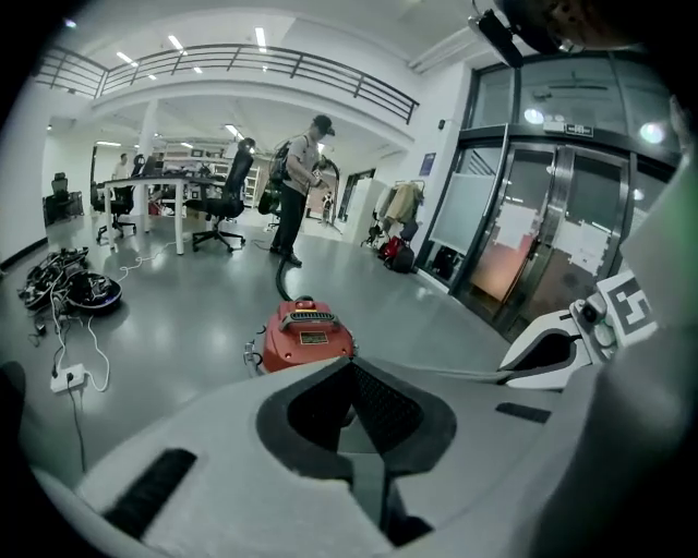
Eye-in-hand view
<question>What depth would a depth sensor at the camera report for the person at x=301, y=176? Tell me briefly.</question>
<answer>About 4.4 feet.</answer>
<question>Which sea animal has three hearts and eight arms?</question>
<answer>An octopus has three hearts and eight arms.</answer>
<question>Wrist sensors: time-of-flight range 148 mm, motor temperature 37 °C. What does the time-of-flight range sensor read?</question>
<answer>The time-of-flight range sensor reads 148 mm.</answer>
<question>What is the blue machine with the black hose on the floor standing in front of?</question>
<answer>The machine is red, not blue.</answer>
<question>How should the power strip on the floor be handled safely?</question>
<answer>Keep it dry and unplug it from the wall before moving it, without tugging on the cords.</answer>
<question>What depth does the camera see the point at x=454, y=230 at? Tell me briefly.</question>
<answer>7.8 feet from the camera.</answer>
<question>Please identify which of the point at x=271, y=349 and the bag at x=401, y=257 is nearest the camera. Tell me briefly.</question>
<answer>It looks like the point at x=271, y=349 is nearer.</answer>
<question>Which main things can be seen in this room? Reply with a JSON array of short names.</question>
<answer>["people", "office chairs", "table", "machine with hose", "cables", "power strip", "glass doors", "railing", "hanging clothes", "bags"]</answer>
